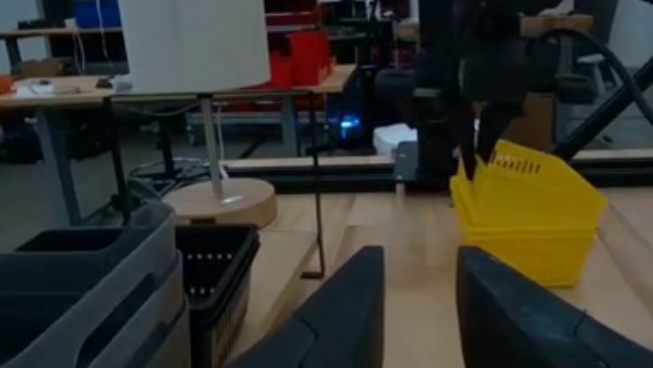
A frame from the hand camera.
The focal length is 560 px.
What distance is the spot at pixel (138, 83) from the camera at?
671mm
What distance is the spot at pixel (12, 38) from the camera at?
4873mm
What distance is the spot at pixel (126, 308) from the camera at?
215mm
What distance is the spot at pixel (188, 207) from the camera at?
694mm
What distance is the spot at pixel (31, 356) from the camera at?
159mm
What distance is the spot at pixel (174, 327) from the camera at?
256mm
